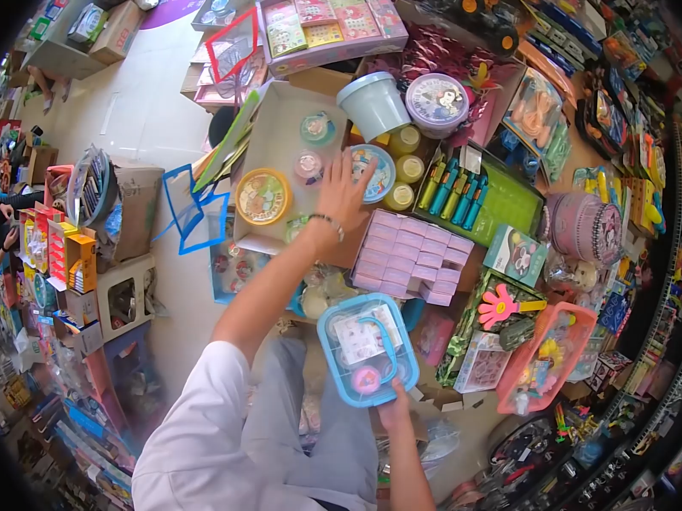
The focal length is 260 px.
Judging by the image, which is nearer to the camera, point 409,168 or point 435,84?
point 435,84

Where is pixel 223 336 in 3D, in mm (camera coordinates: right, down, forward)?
(-165, 113, 331)

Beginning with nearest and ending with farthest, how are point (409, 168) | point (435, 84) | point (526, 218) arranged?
1. point (435, 84)
2. point (409, 168)
3. point (526, 218)

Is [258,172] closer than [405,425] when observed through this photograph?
No

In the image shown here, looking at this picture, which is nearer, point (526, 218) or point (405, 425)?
point (405, 425)

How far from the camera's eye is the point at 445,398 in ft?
4.278

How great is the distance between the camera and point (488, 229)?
626 millimetres

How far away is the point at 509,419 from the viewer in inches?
57.51

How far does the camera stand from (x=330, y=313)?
1.852 ft

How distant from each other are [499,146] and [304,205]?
1.888 ft

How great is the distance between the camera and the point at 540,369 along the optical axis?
25.10 inches

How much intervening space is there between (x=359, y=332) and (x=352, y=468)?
350 mm

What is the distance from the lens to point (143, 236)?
1.004 m

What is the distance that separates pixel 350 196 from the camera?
0.485 meters

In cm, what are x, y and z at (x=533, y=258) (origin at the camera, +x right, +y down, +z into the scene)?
(53.6, 0.9, 59.0)

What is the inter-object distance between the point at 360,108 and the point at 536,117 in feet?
1.640

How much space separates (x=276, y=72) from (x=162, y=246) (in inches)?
42.31

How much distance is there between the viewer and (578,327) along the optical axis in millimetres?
711

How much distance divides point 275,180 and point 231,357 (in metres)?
0.395

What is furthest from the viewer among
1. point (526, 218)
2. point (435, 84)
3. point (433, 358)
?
point (433, 358)

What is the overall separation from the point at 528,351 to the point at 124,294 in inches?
70.61

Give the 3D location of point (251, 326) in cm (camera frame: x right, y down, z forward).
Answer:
(-12.7, 10.0, 34.6)

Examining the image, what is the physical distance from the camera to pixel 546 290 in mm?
653
